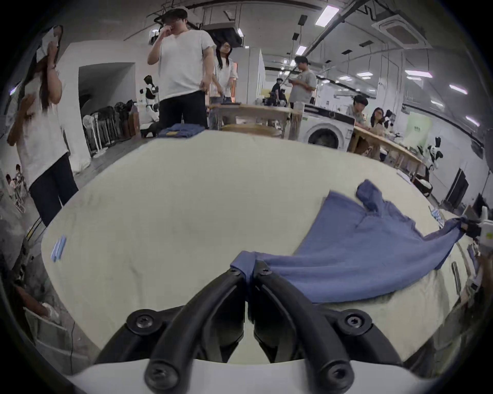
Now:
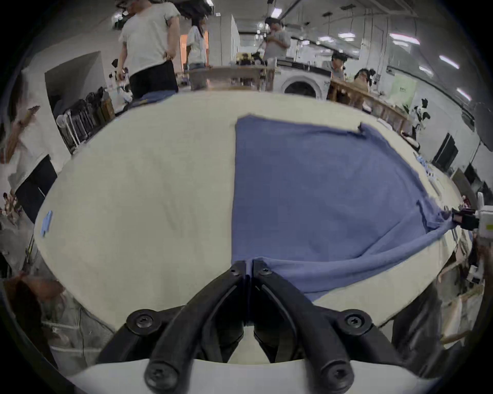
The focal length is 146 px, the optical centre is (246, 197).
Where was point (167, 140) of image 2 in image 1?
[202, 201]
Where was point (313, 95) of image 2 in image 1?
[336, 143]
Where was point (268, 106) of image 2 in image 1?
[300, 166]
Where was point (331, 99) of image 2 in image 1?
[352, 147]
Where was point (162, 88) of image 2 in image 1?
[192, 120]
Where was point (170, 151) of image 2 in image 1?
[208, 221]
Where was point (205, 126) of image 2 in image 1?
[242, 189]
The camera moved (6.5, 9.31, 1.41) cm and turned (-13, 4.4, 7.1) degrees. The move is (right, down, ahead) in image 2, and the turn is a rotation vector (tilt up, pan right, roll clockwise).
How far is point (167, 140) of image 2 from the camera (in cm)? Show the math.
Match in image 1: (202, 201)
Lens distortion: too large to triangulate
Depth by eye ≈ 31.8 cm
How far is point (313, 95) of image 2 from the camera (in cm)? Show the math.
Match in image 1: (336, 143)
Lens distortion: too large to triangulate
Depth by eye ≈ 117.0 cm
